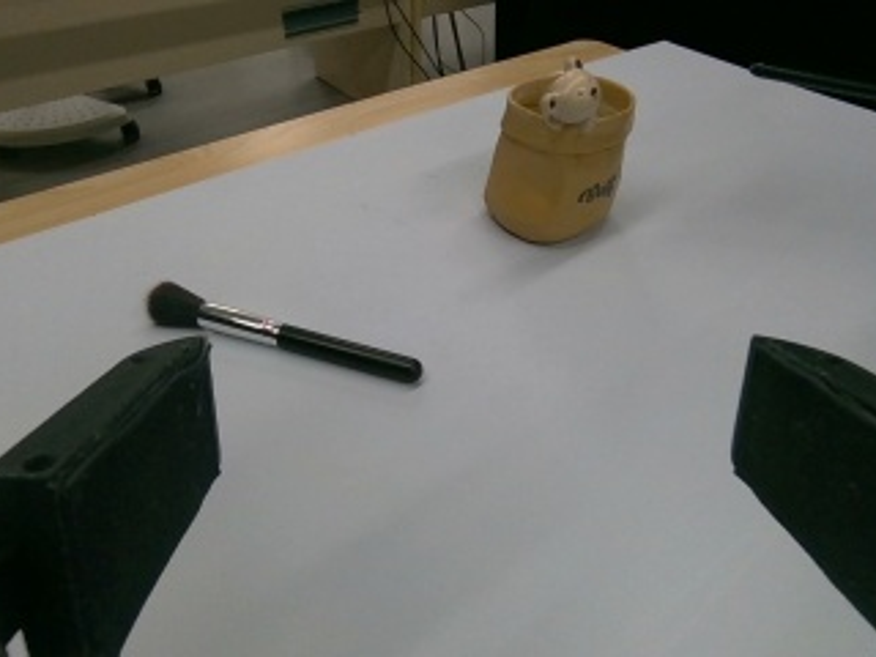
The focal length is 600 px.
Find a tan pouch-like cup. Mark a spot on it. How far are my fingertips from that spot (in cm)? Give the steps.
Where the fingertips would meet: at (464, 366), depth ≈ 11.4 cm
Tan pouch-like cup: at (559, 165), depth ≈ 33.2 cm
Forward = object depth − fingertip depth = 33.2 − 11.4 = 21.8 cm
Right of the fingertips ≈ 7.2 cm
Down from the fingertips ≈ -9.8 cm
Total distance = √(forward² + right² + down²) = √(21.8² + 7.2² + (-9.8)²) = 25.0 cm
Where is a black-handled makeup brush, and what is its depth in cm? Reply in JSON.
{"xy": [286, 332], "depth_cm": 29.6}
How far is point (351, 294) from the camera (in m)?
0.333
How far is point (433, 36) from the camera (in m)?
1.764
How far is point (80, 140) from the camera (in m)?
1.778
